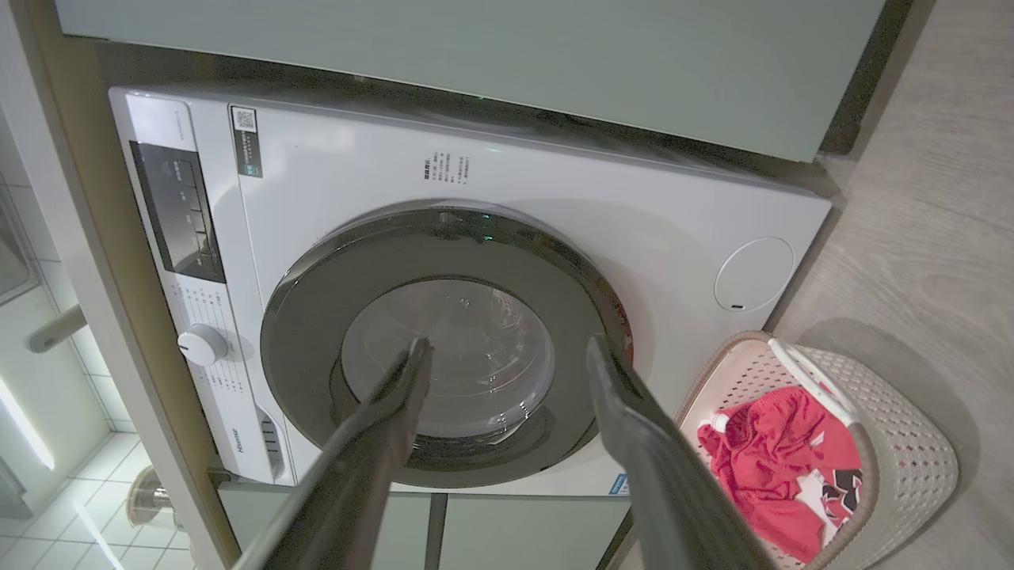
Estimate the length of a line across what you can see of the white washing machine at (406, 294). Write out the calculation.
Real span ≈ 82.8 cm
Edges: (162, 281), (769, 314)
Apparent span = √((769 − 162)² + (314 − 281)²) = 608 px
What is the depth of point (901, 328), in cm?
43.5
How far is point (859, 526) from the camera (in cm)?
31.8
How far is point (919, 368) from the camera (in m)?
0.41
